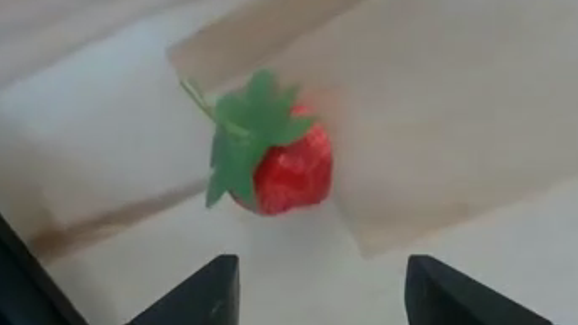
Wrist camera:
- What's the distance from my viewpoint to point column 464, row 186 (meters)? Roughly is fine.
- around 0.17 m
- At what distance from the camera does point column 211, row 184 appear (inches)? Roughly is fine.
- around 7 in
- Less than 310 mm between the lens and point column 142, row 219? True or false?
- true
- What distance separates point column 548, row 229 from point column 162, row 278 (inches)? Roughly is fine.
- around 5 in
